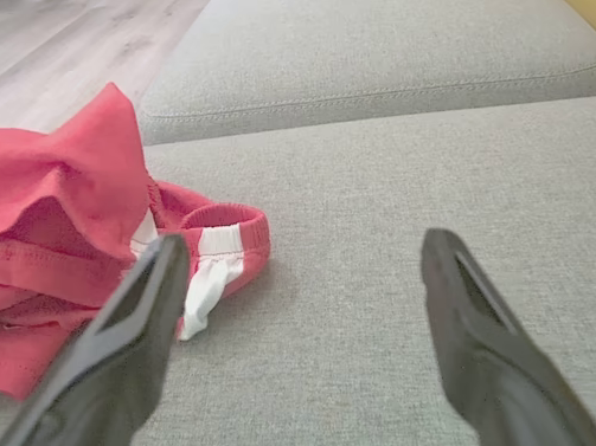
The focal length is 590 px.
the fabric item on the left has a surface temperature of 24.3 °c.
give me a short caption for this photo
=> gripper near a crumpled red garment
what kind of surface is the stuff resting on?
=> it's on a grey, woven fabric surface that looks like a sofa seat.
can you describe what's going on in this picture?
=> a crumpled red garment with white stripes lies on the left side of a grey fabric surface that looks like a sofa. two dark gripper fingers reach in from the bottom of the view, with nothing held between them. a bit of pale wood-look floor shows in the top left corner.
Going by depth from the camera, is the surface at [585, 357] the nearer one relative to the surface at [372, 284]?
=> yes
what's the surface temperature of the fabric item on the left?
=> its surface temperature is 24.3 °c.
